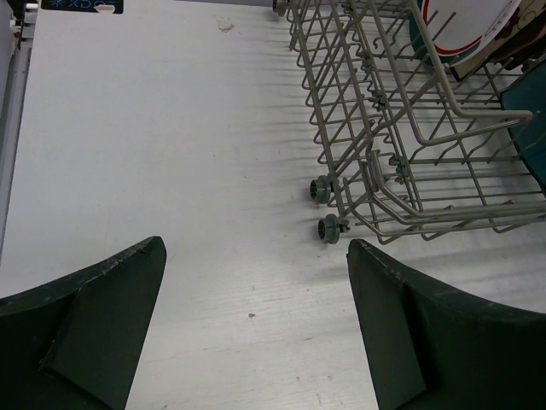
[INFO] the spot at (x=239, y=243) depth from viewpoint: 393mm.
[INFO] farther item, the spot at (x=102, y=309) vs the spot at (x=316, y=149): The spot at (x=316, y=149).
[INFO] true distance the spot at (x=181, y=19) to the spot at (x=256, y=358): 493mm.
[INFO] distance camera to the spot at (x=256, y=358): 348mm.
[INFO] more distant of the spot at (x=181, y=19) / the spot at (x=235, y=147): The spot at (x=181, y=19).
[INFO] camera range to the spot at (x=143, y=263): 126mm.
